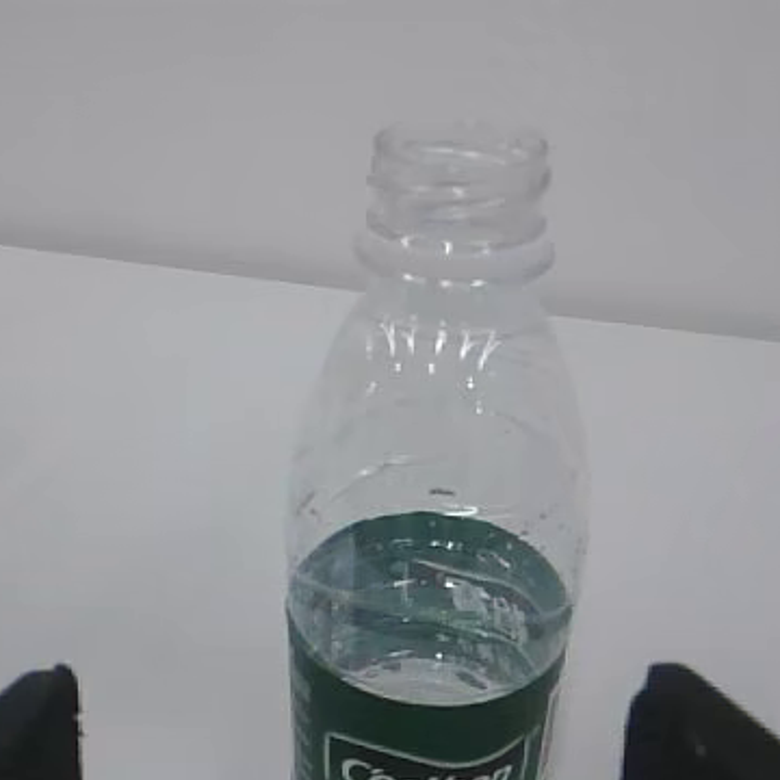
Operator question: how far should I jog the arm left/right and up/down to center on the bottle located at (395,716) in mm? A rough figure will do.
right 11 millimeters / down 51 millimeters
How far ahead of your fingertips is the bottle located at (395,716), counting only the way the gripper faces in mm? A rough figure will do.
~66 millimeters
